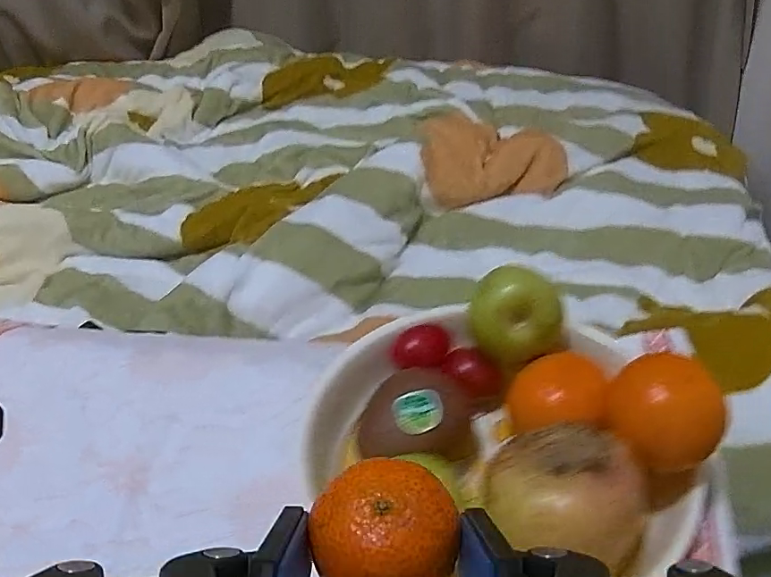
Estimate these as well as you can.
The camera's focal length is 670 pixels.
The real-world width of the green apple at <516, 309> is close to 0.050 m.
Between the green apple at <516, 309> and the striped quilt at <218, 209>, the one that lies farther from the camera is the striped quilt.
From the green apple at <516, 309> to the striped quilt at <218, 209> it is 0.586 m.
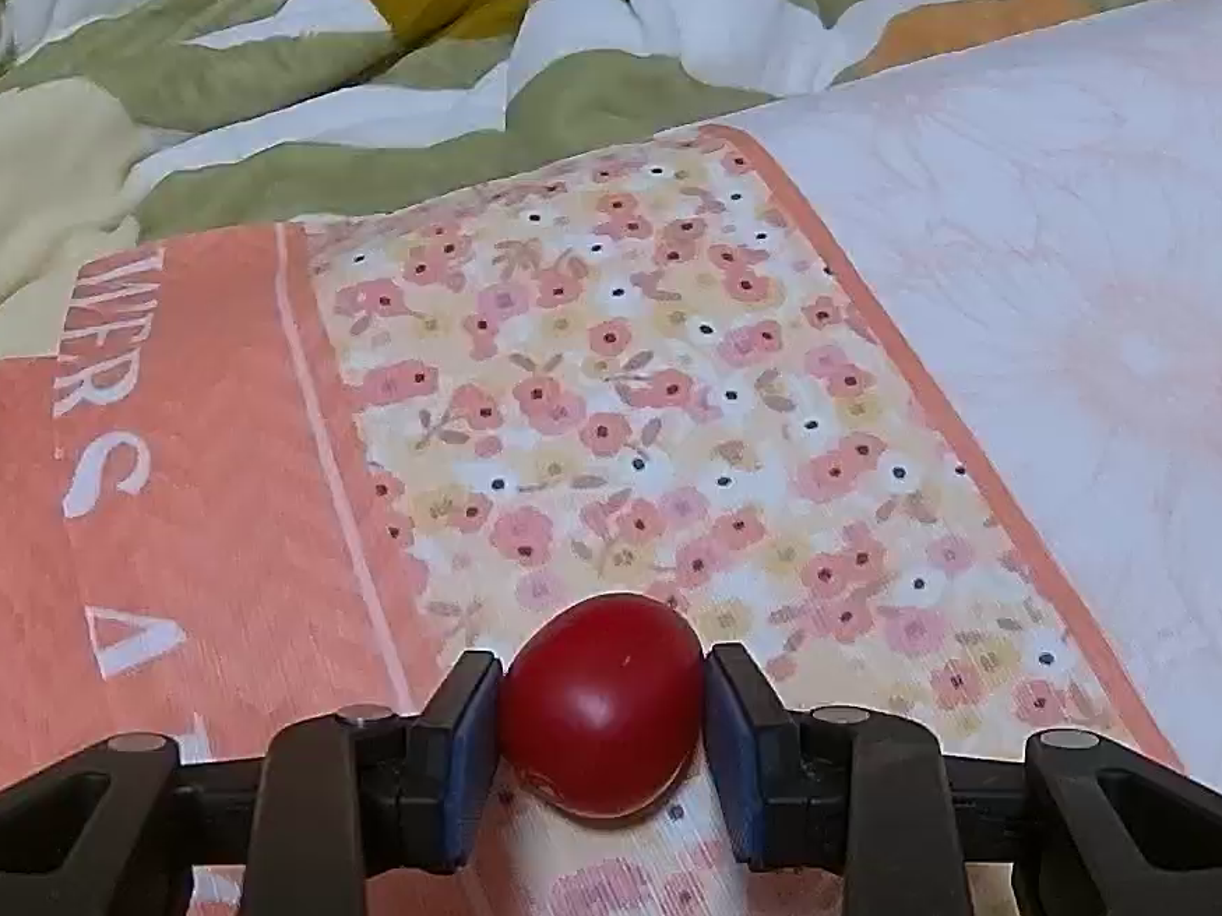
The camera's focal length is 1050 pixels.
The real-world width of the small red fruit at <605, 691> is close to 0.028 m.
